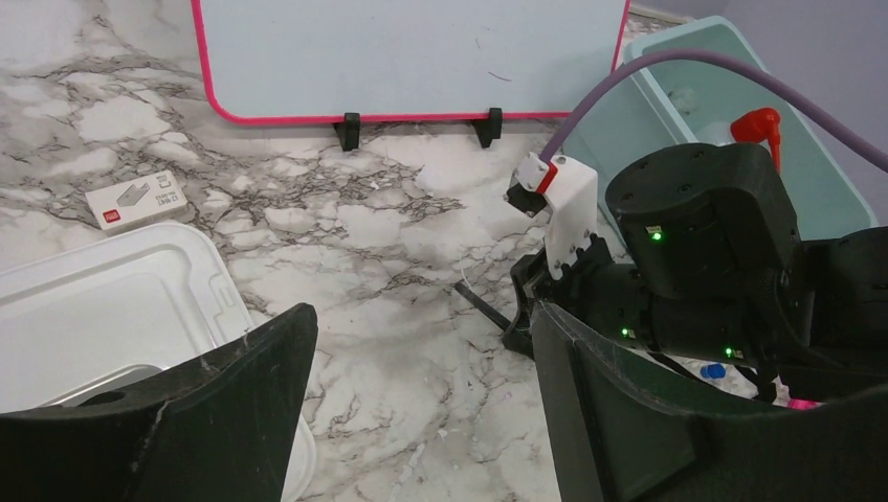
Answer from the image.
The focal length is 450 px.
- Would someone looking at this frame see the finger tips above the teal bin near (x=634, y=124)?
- no
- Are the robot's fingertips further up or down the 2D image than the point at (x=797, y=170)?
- down
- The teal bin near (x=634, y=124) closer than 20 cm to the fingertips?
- no
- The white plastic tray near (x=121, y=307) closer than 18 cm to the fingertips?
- no
